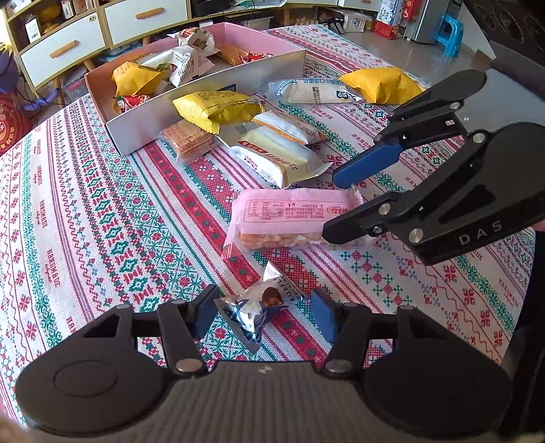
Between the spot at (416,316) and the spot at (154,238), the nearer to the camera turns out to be the spot at (416,316).
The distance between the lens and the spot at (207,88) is 22.4 cm.
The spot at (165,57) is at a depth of 24.0 cm.
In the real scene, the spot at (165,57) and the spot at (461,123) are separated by 31.2 cm, point to point.
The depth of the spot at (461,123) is 9.5 cm.
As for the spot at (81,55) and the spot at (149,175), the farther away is the spot at (81,55).
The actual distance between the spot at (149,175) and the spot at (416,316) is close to 22.7 cm.
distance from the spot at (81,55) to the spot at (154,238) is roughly 112.0 cm
